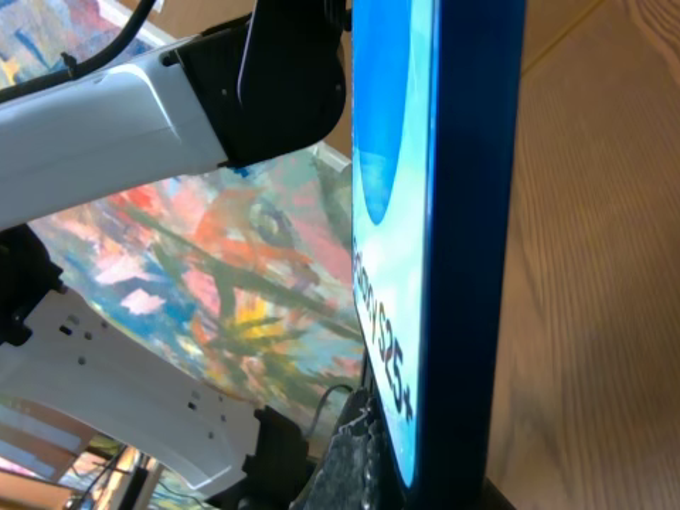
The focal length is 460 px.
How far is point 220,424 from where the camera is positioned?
1.216 feet

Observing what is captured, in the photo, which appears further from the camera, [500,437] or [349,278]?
[349,278]

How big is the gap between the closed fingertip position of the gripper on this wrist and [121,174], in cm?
18.6

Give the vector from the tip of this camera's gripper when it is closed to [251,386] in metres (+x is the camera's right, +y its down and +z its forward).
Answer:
(-0.279, 0.373, 1.367)

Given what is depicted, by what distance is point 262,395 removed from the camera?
1492 mm

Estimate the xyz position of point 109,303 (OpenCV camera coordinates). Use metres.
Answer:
(-0.603, 0.128, 1.267)

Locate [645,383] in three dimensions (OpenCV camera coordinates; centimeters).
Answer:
(20.4, 8.6, 28.8)

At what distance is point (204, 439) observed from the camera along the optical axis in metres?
0.361

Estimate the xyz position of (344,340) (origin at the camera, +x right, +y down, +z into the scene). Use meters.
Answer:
(0.017, 0.228, 1.232)

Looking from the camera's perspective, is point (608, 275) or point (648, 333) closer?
point (648, 333)

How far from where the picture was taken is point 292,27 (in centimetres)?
18.4

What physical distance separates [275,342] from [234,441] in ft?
3.020

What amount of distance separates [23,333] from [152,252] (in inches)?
33.35

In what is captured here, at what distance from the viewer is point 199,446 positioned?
0.358 m

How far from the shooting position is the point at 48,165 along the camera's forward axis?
0.222 m

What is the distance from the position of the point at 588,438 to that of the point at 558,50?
51.7cm

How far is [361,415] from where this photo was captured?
7.7 centimetres

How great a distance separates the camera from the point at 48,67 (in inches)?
32.84

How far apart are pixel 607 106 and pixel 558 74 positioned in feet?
0.454

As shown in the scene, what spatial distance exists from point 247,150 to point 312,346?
43.24 inches

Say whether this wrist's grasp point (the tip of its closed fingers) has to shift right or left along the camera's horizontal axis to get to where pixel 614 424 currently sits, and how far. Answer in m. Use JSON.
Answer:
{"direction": "right", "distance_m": 0.176}

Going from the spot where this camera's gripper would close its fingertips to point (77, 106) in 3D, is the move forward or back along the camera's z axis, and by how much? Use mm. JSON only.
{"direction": "forward", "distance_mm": 115}

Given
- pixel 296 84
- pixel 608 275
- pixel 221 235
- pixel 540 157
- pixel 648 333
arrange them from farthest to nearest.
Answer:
pixel 221 235, pixel 540 157, pixel 608 275, pixel 648 333, pixel 296 84

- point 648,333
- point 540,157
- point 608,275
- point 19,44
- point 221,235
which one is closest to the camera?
point 648,333

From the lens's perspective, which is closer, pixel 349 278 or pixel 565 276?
pixel 565 276

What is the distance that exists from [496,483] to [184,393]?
25.2cm

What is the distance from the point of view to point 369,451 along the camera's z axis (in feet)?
0.218
